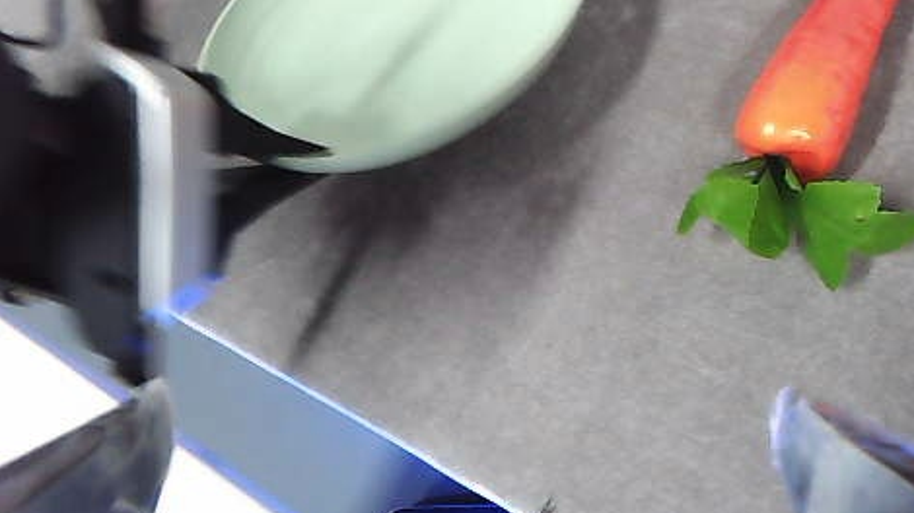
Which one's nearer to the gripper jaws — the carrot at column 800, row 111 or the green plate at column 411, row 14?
carrot

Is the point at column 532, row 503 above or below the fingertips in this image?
below

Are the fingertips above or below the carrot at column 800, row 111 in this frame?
below

